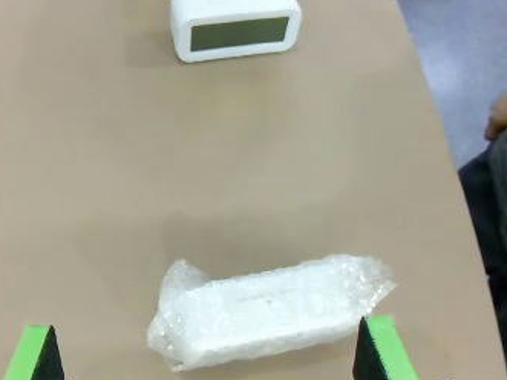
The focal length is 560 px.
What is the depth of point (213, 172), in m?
0.548
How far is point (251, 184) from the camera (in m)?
0.544
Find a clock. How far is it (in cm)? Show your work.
Position in the image: (245, 19)
Edges: (172, 27), (300, 11)
Size in pixels = √((300 − 172)² + (27 − 11)²) = 129 px
Real size ≈ 13.8 cm
Depth = focal length × real size / size in pixels = 560 × 13.8 / 129 = 59.9 cm
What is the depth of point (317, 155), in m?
0.566
